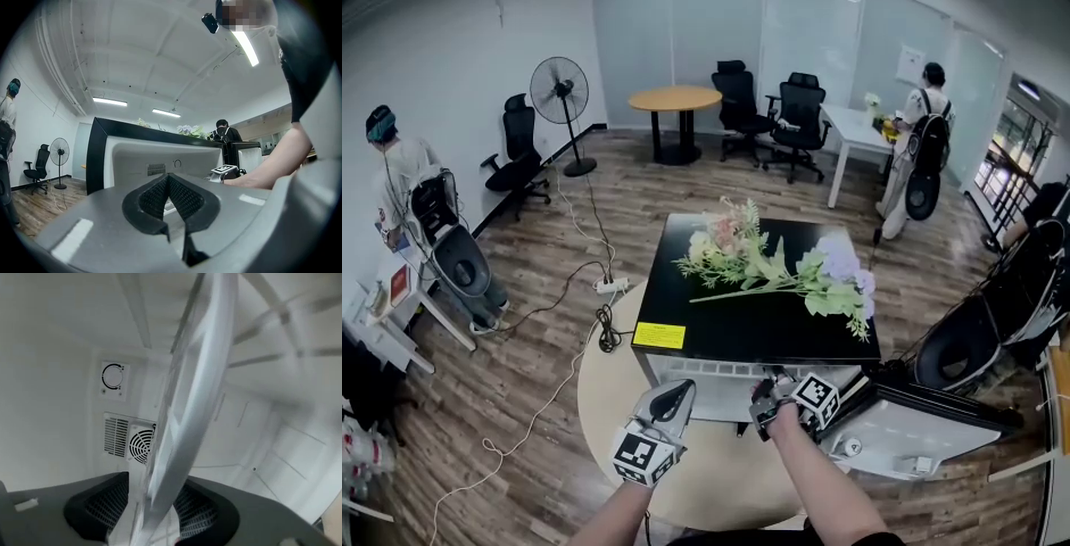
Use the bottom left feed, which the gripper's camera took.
Depth to the round vent seen at [139, 443], please. Reply in plain English.
The round vent seen at [139, 443] sits 20.7 cm from the camera.
The spot at pixel [157, 353] is how far from the round vent seen at [139, 443]? Reply in plain English.
Between the round vent seen at [139, 443] and the spot at pixel [157, 353], the distance is 17.1 cm.
Depth estimate for the spot at pixel [241, 425], please. Reply in plain English.
The distance from the camera to the spot at pixel [241, 425] is 23.2 cm.
Estimate how far from the lens the spot at pixel [250, 479] is. Reply in plain English.
In this image, the depth of the spot at pixel [250, 479] is roughly 22.5 cm.
Figure out whether the spot at pixel [157, 353] or the spot at pixel [248, 387] is nearer the camera. Reply in plain English.
Looking at the spot at pixel [248, 387] and the spot at pixel [157, 353], the camera sits closer to the spot at pixel [157, 353].
The spot at pixel [127, 352] — depth? Reply in plain English.
The depth of the spot at pixel [127, 352] is 17.5 cm.
